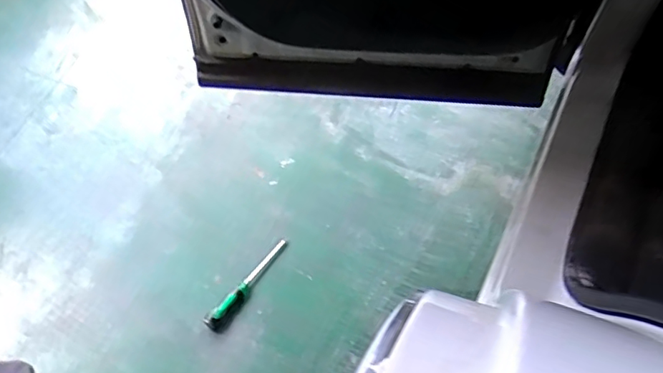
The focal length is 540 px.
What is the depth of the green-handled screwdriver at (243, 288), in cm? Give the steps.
Edges: (288, 242), (207, 325)
Actual size parallel to the image plane ≈ 25.9 cm
Size in the image = √((288 − 207)² + (325 − 242)²) = 116 px
Depth = focal length × actual size ÷ size in the image = 540 × 25.9 ÷ 116 = 120.6 cm
